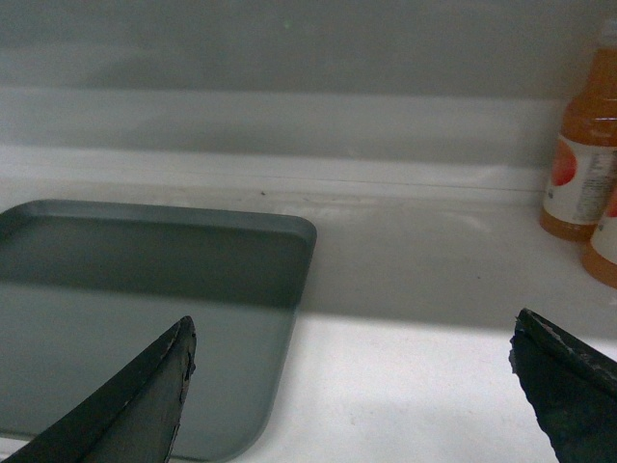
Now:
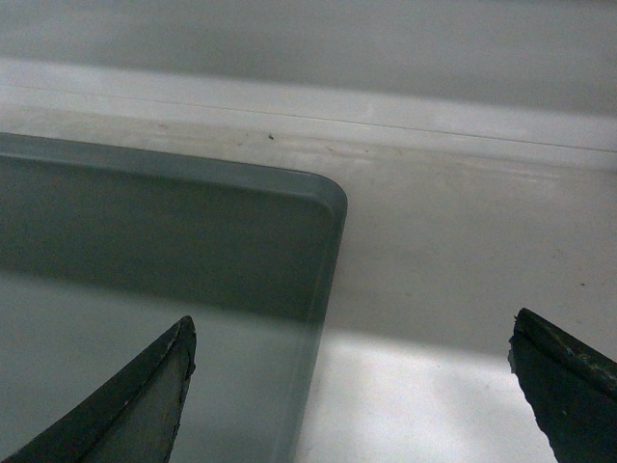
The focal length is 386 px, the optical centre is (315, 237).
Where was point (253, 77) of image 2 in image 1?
[248, 151]
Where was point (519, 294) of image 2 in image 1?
[438, 288]
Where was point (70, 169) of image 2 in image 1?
[114, 222]
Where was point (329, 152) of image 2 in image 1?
[306, 202]
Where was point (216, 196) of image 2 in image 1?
[222, 235]
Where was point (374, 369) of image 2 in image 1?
[331, 336]
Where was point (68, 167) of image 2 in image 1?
[113, 221]
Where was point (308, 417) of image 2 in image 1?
[285, 363]
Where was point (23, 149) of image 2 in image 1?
[80, 210]
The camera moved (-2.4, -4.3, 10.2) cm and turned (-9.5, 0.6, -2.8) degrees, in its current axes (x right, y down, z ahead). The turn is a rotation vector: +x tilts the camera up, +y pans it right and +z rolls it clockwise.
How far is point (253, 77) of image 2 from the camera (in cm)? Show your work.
In image 1: (248, 151)
Lens distortion: small
Without the rotation = (248, 151) rotated by (9.5, -0.6, 2.8) degrees = (246, 77)
Parallax in x = 246 - 253 = -7 px, too small to triangulate
Depth by eye: about 35.1 cm
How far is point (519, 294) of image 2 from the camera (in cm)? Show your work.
In image 1: (438, 288)
Lens distortion: small
Without the rotation = (438, 288) rotated by (9.5, -0.6, 2.8) degrees = (431, 229)
Parallax in x = 431 - 519 = -88 px
Pixels from centre = 431 - 315 = 116 px
Depth = (focal length * move right - pixels from centre * move ahead) / parallax = (386 * (-2.4) - 116 * 10.2) / (-88) = (-926.4 - 1183.2) / (-88) = -2109.6 / (-88) = 24.0 cm
